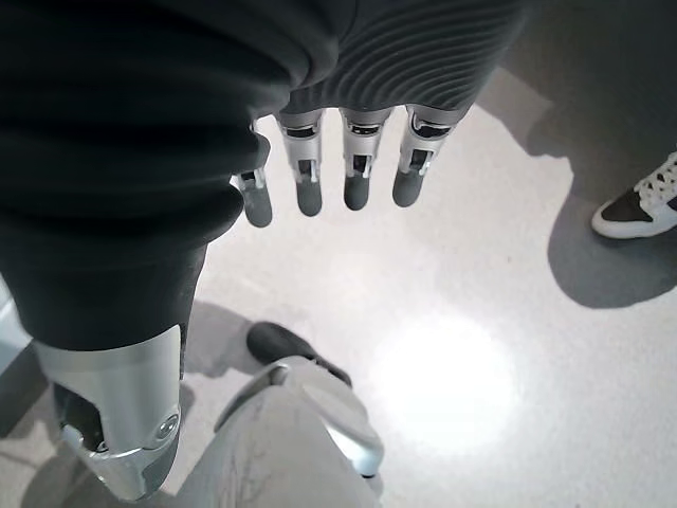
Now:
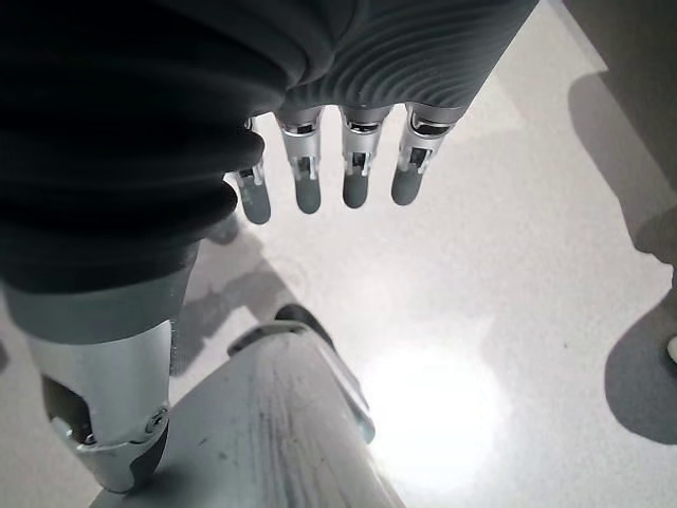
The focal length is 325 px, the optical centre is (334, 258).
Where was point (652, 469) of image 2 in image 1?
[638, 329]
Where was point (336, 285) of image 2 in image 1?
[299, 290]
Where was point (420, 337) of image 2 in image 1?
[393, 303]
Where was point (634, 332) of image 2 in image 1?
[569, 219]
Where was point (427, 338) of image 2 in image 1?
[399, 301]
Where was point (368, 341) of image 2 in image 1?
[349, 327]
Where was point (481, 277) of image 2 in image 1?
[423, 228]
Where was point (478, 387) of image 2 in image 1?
[461, 325]
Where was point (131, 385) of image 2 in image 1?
on the gripper
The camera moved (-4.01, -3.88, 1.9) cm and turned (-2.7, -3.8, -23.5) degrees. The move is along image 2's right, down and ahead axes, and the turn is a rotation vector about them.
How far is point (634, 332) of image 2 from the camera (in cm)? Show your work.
Match in image 1: (569, 219)
Lens distortion: small
Corrected for the turn = (569, 219) rotated by (2.7, 3.8, 23.5) degrees = (602, 308)
Parallax in x = 602 - 634 = -32 px
Pixels from centre = 602 - 334 = 268 px
Depth = (focal length * move right - pixels from centre * move ahead) / parallax = (325 * (-4.01) - 268 * 1.9) / (-32) = (-1303.25 - 509.2) / (-32) = -1812.45 / (-32) = 56.6 cm
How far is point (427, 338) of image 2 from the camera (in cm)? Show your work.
Match in image 1: (399, 301)
Lens distortion: small
Corrected for the turn = (399, 301) rotated by (2.7, 3.8, 23.5) degrees = (401, 313)
Parallax in x = 401 - 427 = -26 px
Pixels from centre = 401 - 334 = 67 px
Depth = (focal length * move right - pixels from centre * move ahead) / parallax = (325 * (-4.01) - 67 * 1.9) / (-26) = (-1303.25 - 127.3) / (-26) = -1430.55 / (-26) = 55.0 cm
